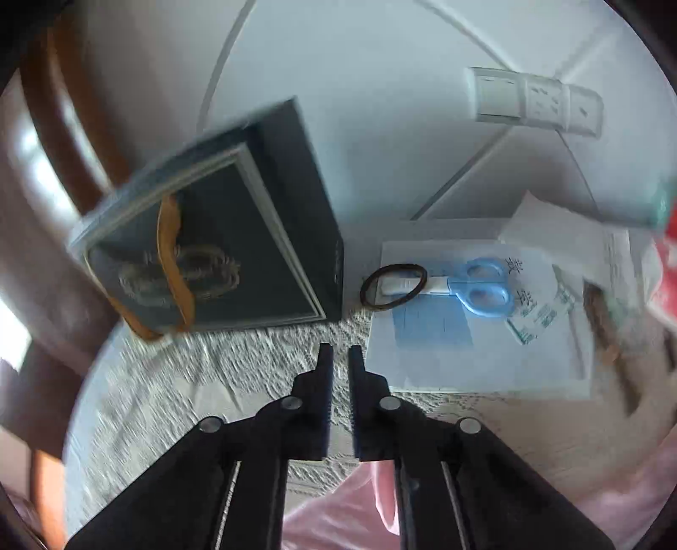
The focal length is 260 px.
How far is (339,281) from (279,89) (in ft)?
0.97

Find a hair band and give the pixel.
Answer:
(392, 285)

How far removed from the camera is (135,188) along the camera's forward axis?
0.413 feet

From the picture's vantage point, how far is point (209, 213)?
142 millimetres

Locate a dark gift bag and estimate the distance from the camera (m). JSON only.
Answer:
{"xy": [220, 253], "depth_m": 0.167}

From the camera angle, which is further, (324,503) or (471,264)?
(471,264)

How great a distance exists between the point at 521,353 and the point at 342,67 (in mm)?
382

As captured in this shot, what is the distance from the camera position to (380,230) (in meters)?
0.29

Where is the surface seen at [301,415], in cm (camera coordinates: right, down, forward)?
(-1.1, 4.3, 7.8)

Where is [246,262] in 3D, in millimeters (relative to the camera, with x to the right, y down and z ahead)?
(-63, -16, 175)

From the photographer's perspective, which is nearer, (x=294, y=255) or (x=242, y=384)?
(x=294, y=255)

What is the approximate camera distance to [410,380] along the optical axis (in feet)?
0.58

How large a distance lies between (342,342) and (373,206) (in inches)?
11.52

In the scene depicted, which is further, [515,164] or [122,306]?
[515,164]

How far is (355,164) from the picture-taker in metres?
0.38

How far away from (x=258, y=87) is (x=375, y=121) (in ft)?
0.60

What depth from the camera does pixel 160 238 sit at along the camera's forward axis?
0.473 feet

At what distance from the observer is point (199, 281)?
0.19 m

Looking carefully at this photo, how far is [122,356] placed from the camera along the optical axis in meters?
0.27
